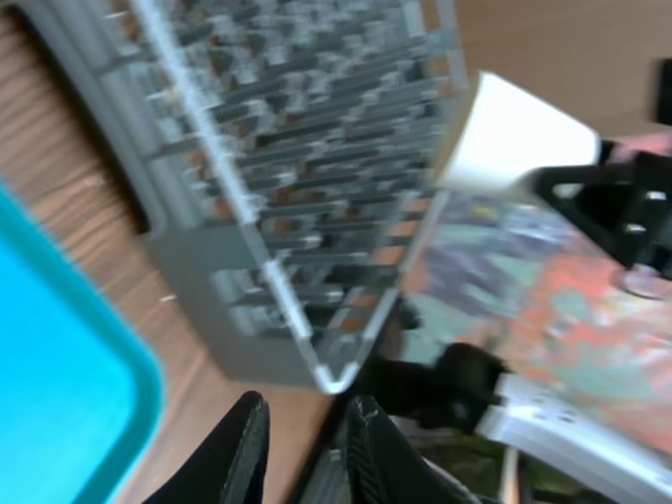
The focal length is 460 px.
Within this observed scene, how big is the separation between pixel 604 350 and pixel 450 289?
1.176ft

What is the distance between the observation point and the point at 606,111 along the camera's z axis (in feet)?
2.422

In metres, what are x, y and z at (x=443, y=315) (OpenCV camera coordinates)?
(0.280, 0.168, 1.218)

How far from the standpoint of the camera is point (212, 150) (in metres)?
0.246

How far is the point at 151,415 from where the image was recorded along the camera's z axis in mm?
307

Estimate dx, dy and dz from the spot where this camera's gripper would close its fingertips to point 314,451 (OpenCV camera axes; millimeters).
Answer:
(-18, 183, 397)

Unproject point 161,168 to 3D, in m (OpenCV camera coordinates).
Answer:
(-0.107, -0.051, 0.272)

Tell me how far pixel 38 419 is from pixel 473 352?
40.5 cm

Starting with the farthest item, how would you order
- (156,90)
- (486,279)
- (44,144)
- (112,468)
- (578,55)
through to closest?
1. (486,279)
2. (578,55)
3. (112,468)
4. (44,144)
5. (156,90)

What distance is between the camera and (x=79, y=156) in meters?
0.281

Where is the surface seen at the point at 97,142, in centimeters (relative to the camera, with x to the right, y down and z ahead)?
(-15.8, -7.3, 29.2)

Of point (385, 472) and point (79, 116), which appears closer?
point (385, 472)

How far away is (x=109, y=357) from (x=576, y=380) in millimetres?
1137

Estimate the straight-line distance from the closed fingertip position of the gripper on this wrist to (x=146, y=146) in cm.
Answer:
22.4

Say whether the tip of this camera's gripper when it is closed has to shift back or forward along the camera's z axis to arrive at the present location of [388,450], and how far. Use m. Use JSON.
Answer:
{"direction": "back", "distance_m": 0.026}

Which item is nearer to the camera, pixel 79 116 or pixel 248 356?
pixel 79 116

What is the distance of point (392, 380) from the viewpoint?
51.3cm

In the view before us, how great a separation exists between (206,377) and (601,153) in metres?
0.343

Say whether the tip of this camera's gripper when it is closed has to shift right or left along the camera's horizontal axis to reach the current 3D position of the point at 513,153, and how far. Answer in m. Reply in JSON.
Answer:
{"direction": "right", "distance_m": 0.114}

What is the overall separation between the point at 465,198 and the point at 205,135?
2.733 ft

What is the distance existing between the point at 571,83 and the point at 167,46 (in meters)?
0.703

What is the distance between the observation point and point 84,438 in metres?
0.278

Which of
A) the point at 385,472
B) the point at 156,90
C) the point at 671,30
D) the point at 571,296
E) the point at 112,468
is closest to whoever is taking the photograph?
the point at 385,472

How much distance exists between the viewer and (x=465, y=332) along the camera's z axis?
1.219 m

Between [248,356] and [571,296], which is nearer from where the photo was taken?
[248,356]

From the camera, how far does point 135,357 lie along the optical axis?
0.300 meters

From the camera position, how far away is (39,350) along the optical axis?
0.840ft
